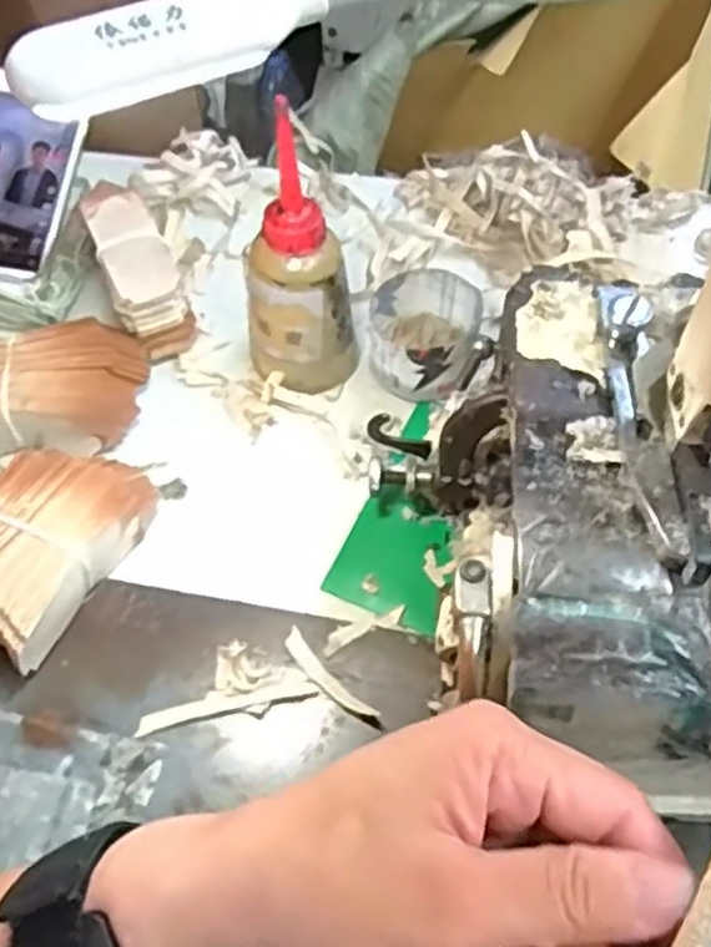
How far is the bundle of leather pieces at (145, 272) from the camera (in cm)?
56.4
